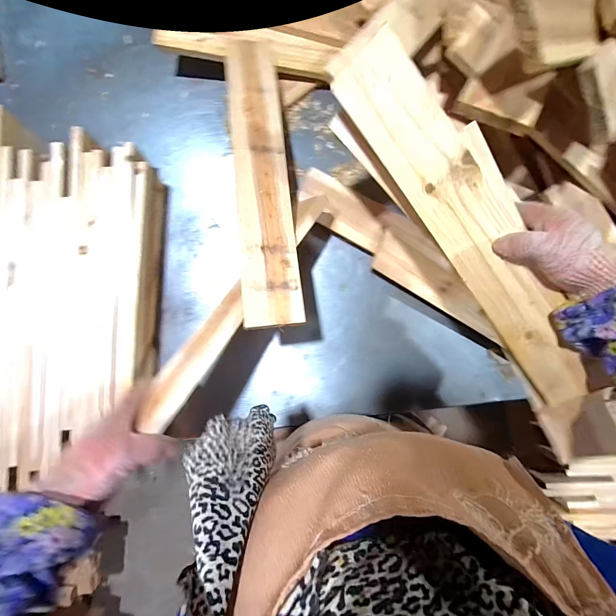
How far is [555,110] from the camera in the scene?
0.44 meters

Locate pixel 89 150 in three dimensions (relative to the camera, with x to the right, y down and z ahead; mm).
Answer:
(-341, -246, 475)

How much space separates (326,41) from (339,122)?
0.27m

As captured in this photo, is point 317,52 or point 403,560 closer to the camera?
point 403,560

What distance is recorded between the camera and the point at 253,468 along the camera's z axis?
0.25m

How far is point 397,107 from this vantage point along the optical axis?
344 mm

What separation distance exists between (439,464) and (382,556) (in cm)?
8.0

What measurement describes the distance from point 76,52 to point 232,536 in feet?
2.57

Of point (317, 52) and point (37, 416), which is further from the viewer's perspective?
point (317, 52)

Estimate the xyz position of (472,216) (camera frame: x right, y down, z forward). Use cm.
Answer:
(19.6, -10.9, 36.2)

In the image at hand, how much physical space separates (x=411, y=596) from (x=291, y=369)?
1.408 feet

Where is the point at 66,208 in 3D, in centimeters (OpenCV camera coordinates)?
(-37.6, -15.4, 47.3)

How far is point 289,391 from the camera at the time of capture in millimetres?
578

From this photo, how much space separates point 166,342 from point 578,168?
0.76 metres

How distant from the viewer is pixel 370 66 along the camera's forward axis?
33.5 centimetres

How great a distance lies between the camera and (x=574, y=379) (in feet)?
1.27

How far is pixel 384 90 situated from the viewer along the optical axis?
1.114 feet

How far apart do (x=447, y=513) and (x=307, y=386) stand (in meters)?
0.43

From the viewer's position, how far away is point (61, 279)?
47.3 centimetres

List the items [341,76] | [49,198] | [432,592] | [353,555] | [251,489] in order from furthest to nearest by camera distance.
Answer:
[49,198] → [341,76] → [251,489] → [353,555] → [432,592]

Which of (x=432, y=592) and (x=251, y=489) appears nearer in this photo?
(x=432, y=592)

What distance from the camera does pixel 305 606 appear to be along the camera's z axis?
14.4 cm

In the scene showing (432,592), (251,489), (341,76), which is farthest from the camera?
(341,76)
